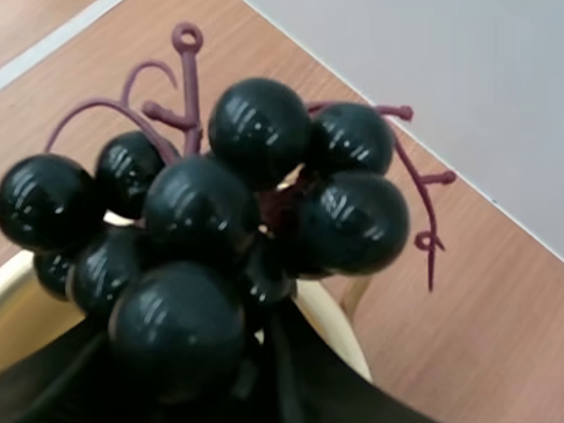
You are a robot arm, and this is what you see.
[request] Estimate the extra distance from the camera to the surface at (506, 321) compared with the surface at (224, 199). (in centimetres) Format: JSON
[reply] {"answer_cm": 18.6}
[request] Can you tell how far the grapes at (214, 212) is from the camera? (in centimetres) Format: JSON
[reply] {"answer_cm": 9.5}
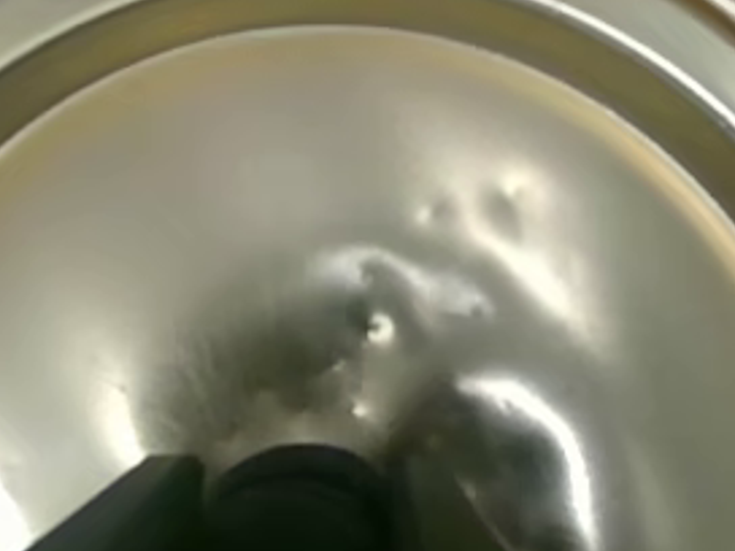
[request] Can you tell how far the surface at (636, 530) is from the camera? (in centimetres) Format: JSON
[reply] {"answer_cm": 13.8}
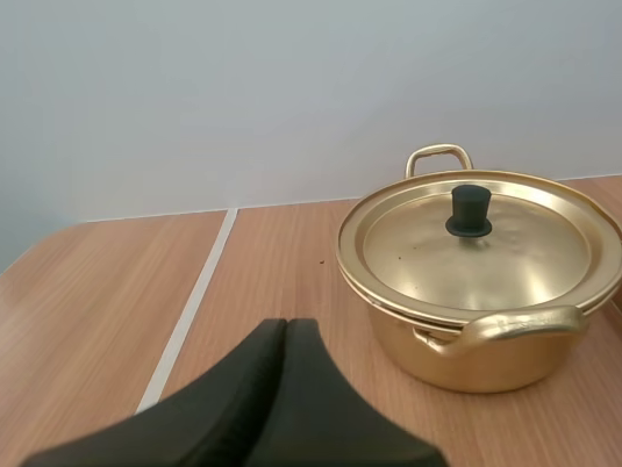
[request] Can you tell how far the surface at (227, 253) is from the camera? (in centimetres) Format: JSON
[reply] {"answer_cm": 43.5}
